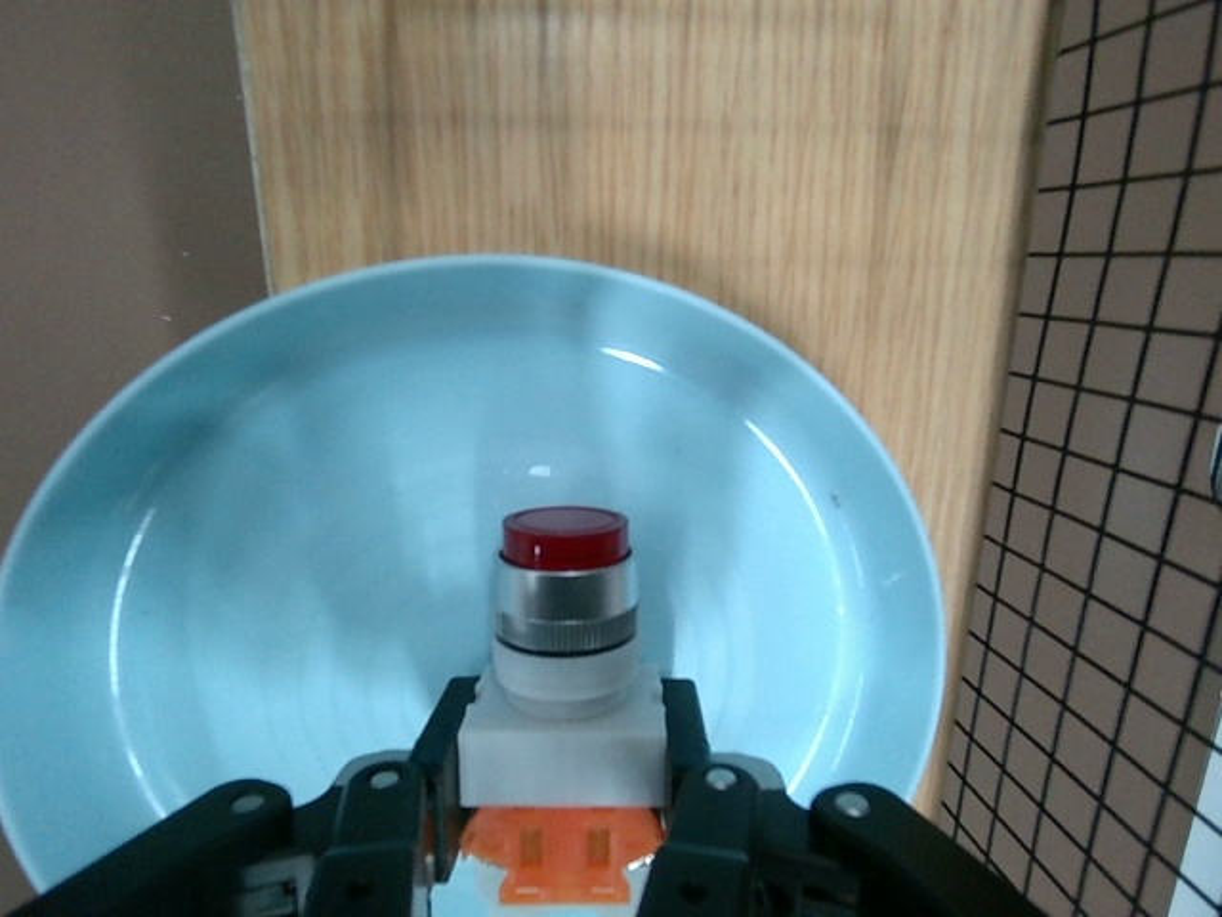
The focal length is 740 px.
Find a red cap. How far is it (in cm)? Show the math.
Pixel: (554, 539)
Edge pixels: (503, 538), (627, 538)
Apparent span = 627 - 503 = 124 px
Actual span: about 2.3 cm
Distance = focal length * actual span / apparent span = 740 * 2.3 / 124 = 13.7 cm
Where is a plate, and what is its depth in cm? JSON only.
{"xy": [249, 572], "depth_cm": 15.4}
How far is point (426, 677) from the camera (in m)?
0.163
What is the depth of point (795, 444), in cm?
15.0
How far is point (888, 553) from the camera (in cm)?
15.4
